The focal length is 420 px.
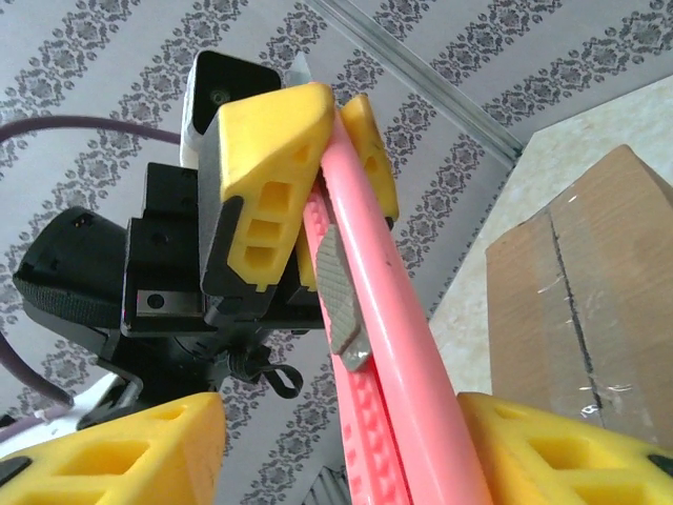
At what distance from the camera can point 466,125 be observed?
84.3 cm

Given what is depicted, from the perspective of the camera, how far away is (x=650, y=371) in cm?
18.9

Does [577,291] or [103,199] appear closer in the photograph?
[577,291]

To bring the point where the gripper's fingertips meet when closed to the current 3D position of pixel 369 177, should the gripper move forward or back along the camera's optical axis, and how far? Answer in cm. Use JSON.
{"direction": "forward", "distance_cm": 3.4}

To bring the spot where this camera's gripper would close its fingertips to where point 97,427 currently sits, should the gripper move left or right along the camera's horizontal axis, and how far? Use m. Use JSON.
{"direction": "left", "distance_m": 0.044}

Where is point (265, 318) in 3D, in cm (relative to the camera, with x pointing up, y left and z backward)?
(-2.4, 2.7, -16.0)

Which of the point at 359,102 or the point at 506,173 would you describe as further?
the point at 506,173

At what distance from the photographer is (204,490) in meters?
0.083

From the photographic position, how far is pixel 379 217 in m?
0.098

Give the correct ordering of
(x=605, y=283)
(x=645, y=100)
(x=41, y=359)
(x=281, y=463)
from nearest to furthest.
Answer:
(x=605, y=283) → (x=645, y=100) → (x=41, y=359) → (x=281, y=463)

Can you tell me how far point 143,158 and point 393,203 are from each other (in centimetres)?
66.6

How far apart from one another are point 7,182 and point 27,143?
6.8 centimetres

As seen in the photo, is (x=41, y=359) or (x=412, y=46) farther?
(x=412, y=46)

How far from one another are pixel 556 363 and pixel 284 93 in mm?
216

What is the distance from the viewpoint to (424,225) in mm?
827

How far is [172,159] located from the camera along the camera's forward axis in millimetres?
700

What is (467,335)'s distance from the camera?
2.023 feet

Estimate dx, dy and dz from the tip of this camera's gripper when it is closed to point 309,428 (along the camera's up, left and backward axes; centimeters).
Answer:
(-28.1, 5.1, -66.7)

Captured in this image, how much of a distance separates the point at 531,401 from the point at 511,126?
0.715m

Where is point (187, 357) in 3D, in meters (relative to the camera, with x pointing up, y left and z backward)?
(-0.055, 0.082, -0.226)

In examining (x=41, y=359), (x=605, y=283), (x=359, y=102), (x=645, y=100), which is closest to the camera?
(x=359, y=102)

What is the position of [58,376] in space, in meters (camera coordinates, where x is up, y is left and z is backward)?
(-0.191, 0.446, -0.655)

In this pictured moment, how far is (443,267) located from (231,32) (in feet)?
1.942

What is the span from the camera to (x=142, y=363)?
0.245 meters

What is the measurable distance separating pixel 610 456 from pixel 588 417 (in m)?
0.166

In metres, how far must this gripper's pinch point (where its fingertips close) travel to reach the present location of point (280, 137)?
0.070

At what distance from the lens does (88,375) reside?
66.6cm
